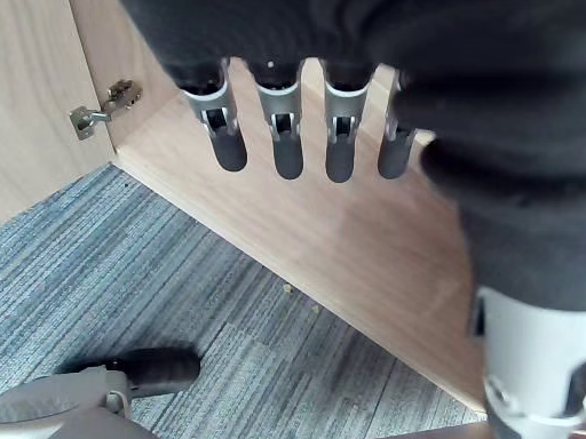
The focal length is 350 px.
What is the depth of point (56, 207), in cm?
54.1
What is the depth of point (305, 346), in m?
0.612
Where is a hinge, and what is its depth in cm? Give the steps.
Pixel: (125, 93)
Opposite edges: (74, 127), (140, 86)
Apparent span = sqrt((140 - 74)^2 + (127 - 86)^2) = 78 px
Physical span ≈ 10.0 cm
Distance from the camera = focal length * physical span / apparent span = 350 * 10.0 / 78 = 44.9 cm
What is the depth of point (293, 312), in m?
0.623
